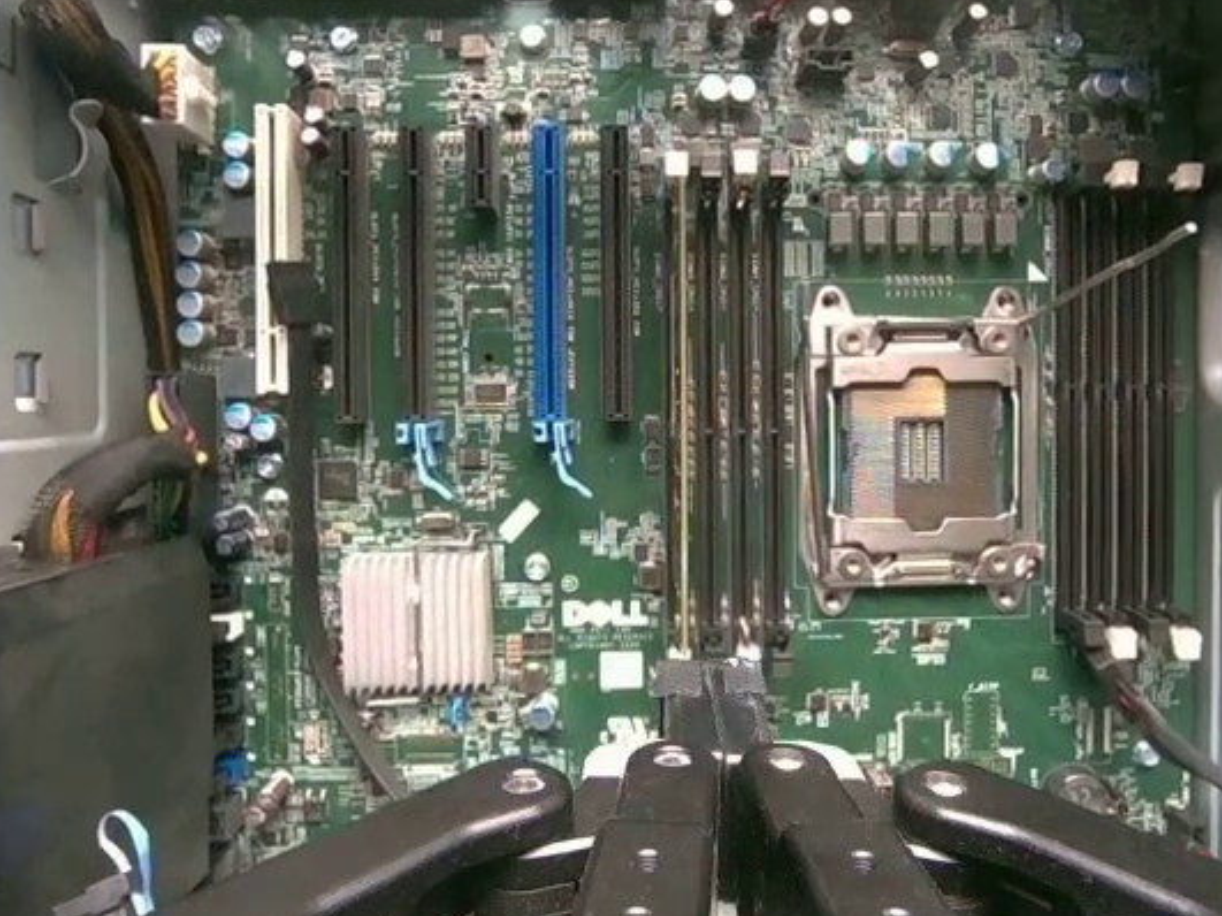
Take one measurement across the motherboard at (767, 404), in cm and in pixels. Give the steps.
Actual size ≈ 30.2 cm
Edge pixels: (226, 421), (1188, 392)
Size in the image = √((1188 − 226)² + (421 − 392)²) = 962 px
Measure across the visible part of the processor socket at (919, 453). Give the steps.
Actual size ≈ 8.4 cm
Edge pixels: (918, 319), (921, 586)
Size in the image = √((921 − 918)² + (586 − 319)²) = 267 px
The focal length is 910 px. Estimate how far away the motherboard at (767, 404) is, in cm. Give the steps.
Distance from the camera = focal length × actual size / size in the image = 910 × 30.2 / 962 = 28.6 cm
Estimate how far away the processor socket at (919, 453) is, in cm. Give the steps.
Distance from the camera = focal length × actual size / size in the image = 910 × 8.4 / 267 = 28.6 cm
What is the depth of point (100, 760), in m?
0.20
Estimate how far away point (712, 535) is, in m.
0.28
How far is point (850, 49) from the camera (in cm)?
27.3
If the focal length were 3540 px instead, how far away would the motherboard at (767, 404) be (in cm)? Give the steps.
Distance from the camera = focal length × actual size / size in the image = 3540 × 30.2 / 962 = 111.1 cm
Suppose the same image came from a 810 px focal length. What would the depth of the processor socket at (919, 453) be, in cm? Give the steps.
Distance from the camera = focal length × actual size / size in the image = 810 × 8.4 / 267 = 25.5 cm
